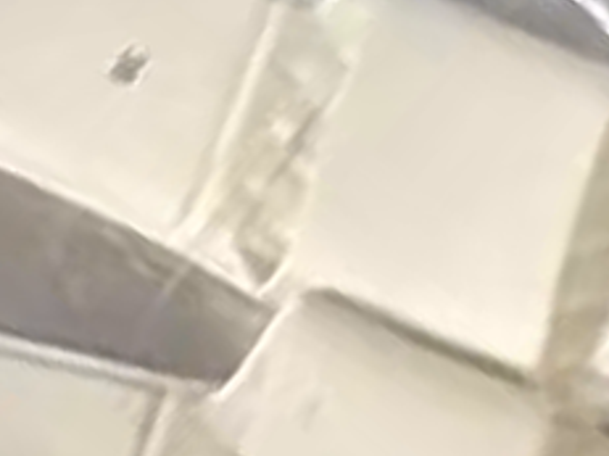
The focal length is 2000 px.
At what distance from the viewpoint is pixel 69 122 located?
0.577 m

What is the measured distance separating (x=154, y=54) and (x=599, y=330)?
14.8cm

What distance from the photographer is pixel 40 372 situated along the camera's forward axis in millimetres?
551

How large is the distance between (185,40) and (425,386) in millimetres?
131

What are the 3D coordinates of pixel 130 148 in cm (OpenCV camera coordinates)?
(-5.0, -2.3, 57.6)

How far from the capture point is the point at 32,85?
0.579m

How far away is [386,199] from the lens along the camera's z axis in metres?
0.537

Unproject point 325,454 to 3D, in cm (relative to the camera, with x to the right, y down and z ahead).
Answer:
(0.5, 5.7, 50.2)

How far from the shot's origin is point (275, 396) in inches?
20.02

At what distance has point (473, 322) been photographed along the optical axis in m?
0.542

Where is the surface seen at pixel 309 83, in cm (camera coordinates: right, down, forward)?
(0.1, -4.2, 58.5)

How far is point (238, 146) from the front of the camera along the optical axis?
0.575m

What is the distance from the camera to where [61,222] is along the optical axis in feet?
1.855

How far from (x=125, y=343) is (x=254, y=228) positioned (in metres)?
0.049

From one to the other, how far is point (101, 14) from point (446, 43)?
102mm

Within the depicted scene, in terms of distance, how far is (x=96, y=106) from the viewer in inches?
22.73

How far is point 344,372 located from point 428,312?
35mm

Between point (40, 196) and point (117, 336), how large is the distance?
0.047 m
